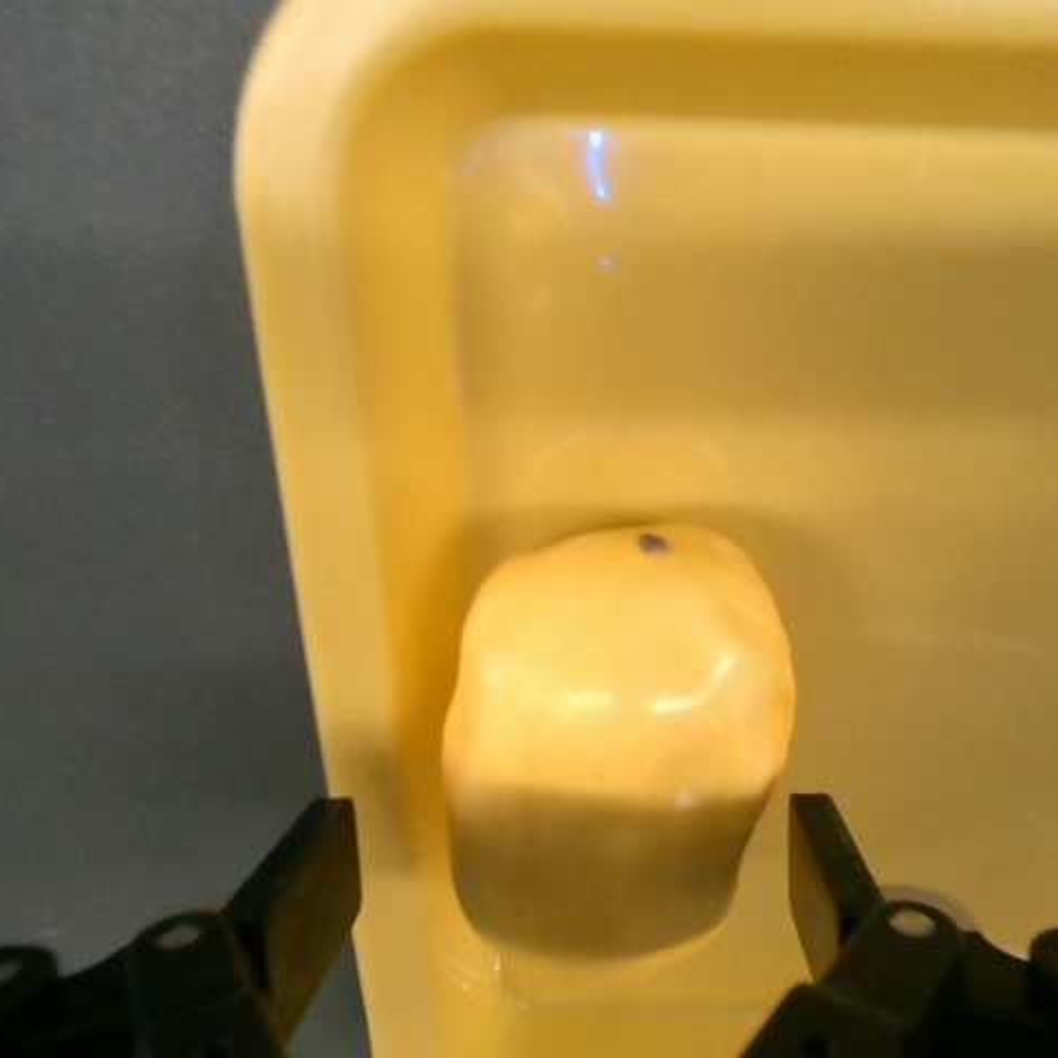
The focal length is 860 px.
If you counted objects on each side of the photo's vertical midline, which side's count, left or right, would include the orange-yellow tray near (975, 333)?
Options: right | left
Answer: right
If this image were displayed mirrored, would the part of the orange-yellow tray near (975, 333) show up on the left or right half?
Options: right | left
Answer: left
